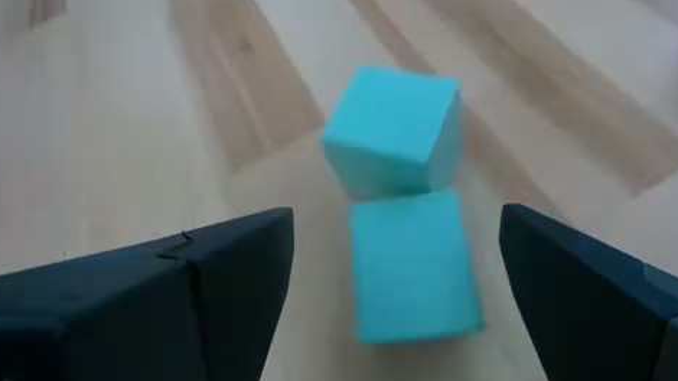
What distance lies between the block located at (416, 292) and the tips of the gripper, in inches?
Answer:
0.6 in from the fingertips.
